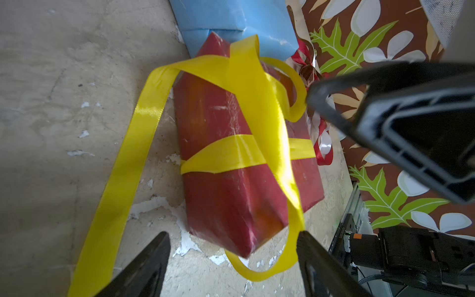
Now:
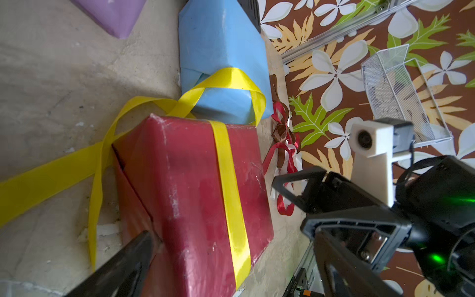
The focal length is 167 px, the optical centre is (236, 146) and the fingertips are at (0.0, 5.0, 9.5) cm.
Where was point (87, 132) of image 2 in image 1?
[96, 112]
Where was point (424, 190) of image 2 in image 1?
out of view
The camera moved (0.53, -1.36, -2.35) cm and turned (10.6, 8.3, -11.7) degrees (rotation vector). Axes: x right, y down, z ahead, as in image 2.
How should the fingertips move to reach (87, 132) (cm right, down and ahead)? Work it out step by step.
Match in image 1: (96, 112)
Lens distortion: small
Without the rotation = (96, 112) rotated by (-10.6, -8.3, 11.7) degrees = (64, 108)
Shift in y = 108 - 132 = -24 px
Pixels from centre = 108 - 146 = -38 px
Depth = (focal length × move down - pixels from centre × move ahead) / shift = (167 × (-1.36) - (-38) × (-2.35)) / (-24) = (-227.12 - 89.3) / (-24) = -316.42 / (-24) = 13.2 cm
Right of the camera = (x - centre x) × depth / focal length = (87 - 236) × 13.2 / 167 = -11.8 cm
Down from the camera = (y - centre y) × depth / focal length = (132 - 146) × 13.2 / 167 = -1.1 cm
From the fingertips = (right, down, depth) - fingertips = (-11.8, -1.1, 13.2) - (0.0, 5.0, 9.5) = (-11.8, -6.1, 3.7) cm
Would the fingertips close on that exact spot? no
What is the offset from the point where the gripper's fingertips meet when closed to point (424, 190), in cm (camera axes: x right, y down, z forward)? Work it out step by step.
Match in image 1: out of view, so can't triangulate
Depth by eye ≈ 19.3 cm
Right of the camera ≈ 21.9 cm
Down from the camera ≈ 4.7 cm
From the fingertips = (right, down, depth) - fingertips = (21.9, 4.7, 19.3) - (0.0, 5.0, 9.5) = (21.9, -0.3, 9.8) cm
Would the fingertips close on that exact spot? no
